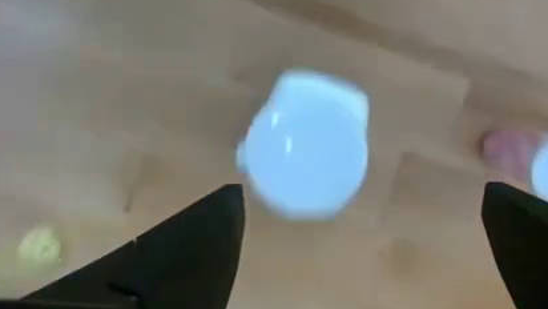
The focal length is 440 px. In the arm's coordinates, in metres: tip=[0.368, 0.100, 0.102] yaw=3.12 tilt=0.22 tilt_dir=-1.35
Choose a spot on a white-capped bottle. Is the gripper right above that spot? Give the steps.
White-capped bottle: pixel (303, 145)
Where the gripper would land: (372, 180)
Error right in the image ≈ -0.021 m
Error up in the image ≈ 0.012 m
Image right, in the arm's axes = (cos(yaw), sin(yaw)) = (cos(3.12), sin(3.12)) = (-1.000, 0.022)
Image up, in the arm's axes = (-sin(yaw), cos(yaw)) = (-0.022, -1.000)
Move = error right · image right + error up · image up = -0.021 · (-1.000, 0.022) + 0.012 · (-0.022, -1.000) = (0.021, -0.012) m
New position = tip + move = (0.368, 0.100) + (0.021, -0.012) = (0.389, 0.088) m
Distance to move = √(0.021² + (-0.012)²) = 0.024 m
Lined up (within 0.02 m)? 0.024 ≥ 0.02, so no
